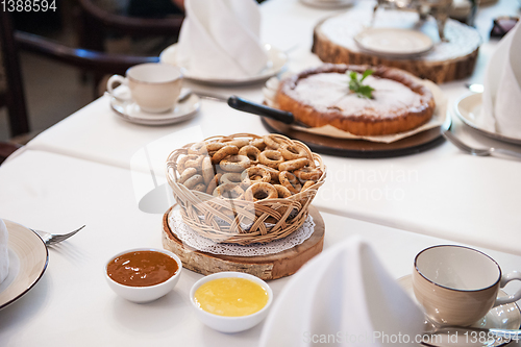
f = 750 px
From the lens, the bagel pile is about 97 centimetres away.
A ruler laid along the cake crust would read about 27 centimetres.
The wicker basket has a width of 16 centimetres.
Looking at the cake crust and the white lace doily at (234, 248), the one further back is the cake crust.
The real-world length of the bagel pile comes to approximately 19 centimetres.
